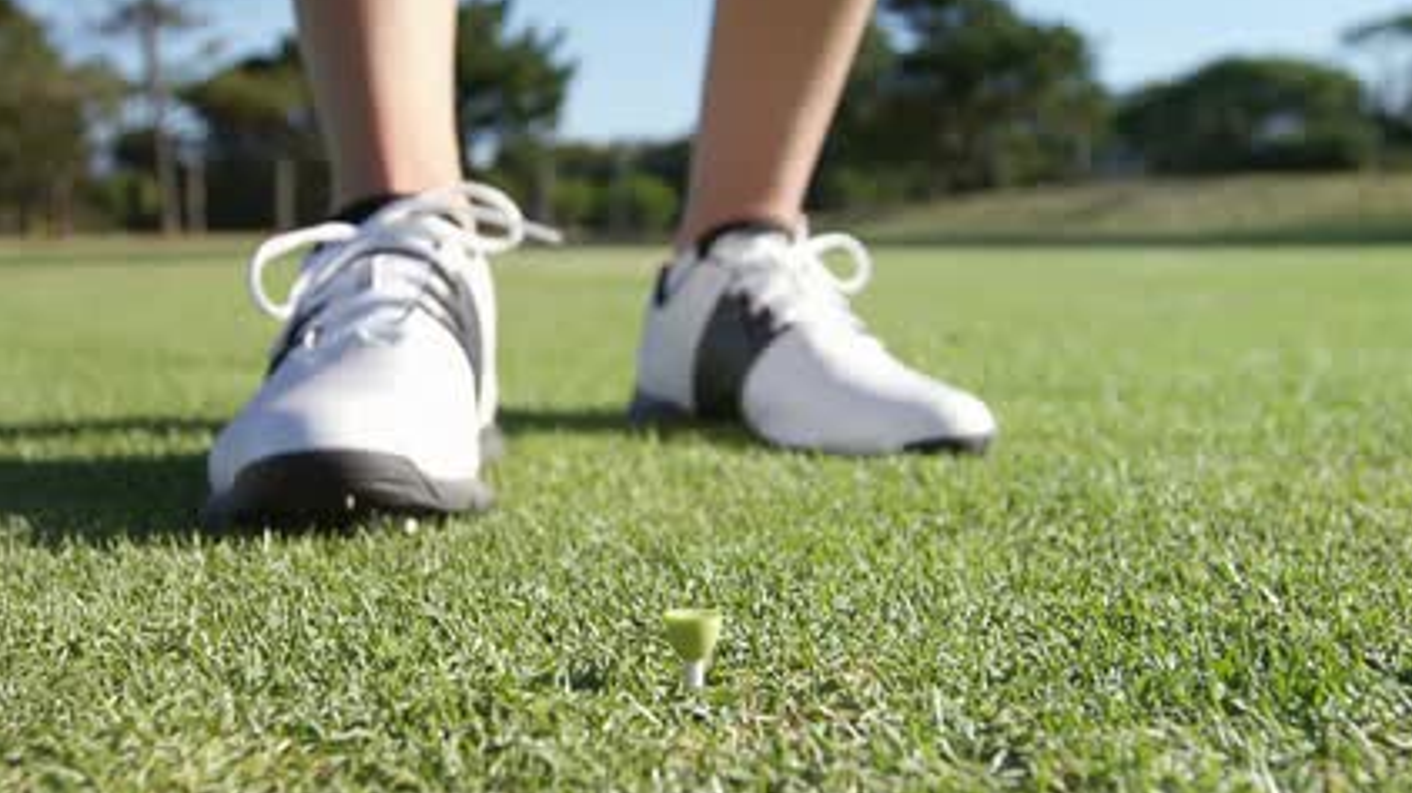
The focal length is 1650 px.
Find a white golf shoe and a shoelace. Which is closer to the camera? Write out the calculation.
White golf shoe: at (791, 353), depth ≈ 71.2 cm
Shoelace: at (389, 229), depth ≈ 63.2 cm
Compare the depths: 63.2 < 71.2
Closer to the camera: shoelace
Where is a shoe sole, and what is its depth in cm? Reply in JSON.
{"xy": [684, 416], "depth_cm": 79.8}
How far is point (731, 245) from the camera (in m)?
0.759
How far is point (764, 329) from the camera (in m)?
0.731
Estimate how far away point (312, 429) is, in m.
0.532
